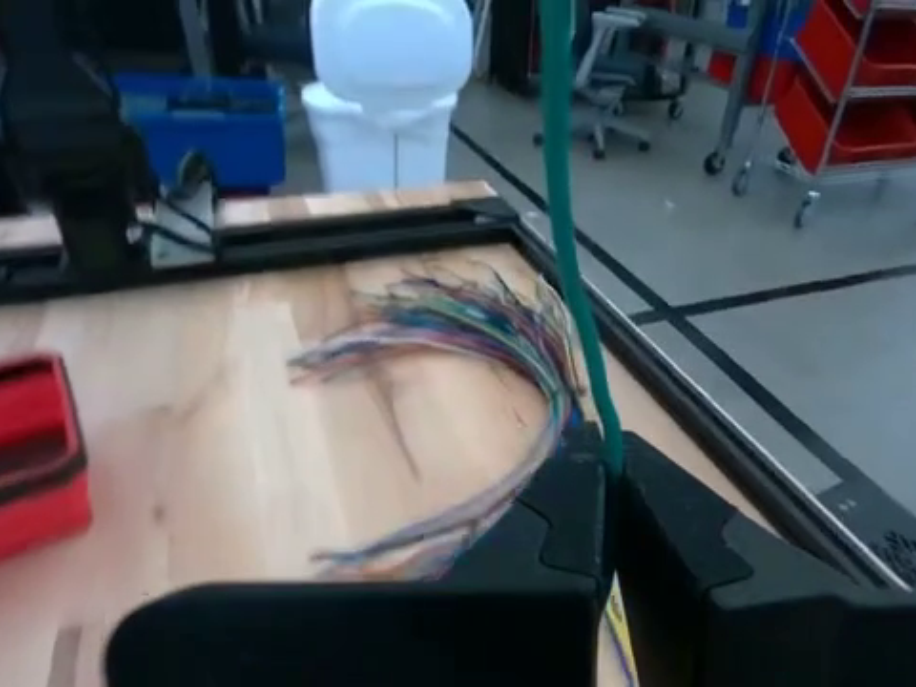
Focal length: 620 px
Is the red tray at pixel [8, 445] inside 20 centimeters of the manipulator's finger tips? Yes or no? no
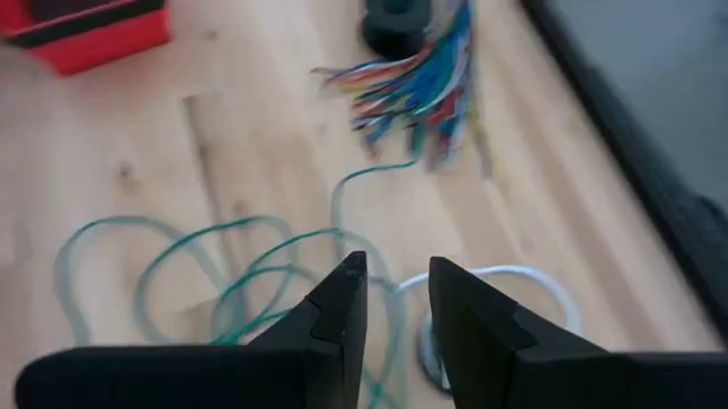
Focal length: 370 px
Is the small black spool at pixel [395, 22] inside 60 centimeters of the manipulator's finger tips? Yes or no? yes
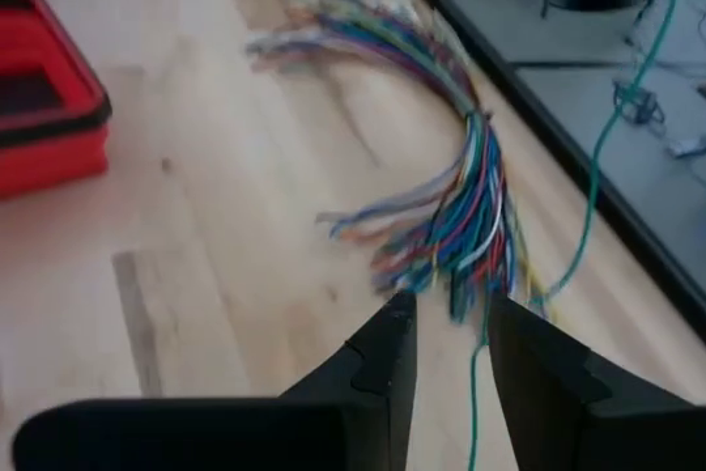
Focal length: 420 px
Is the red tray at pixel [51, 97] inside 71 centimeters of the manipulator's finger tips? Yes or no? yes
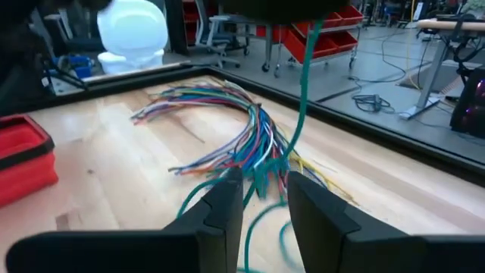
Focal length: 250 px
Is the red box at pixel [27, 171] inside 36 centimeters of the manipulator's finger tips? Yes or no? yes
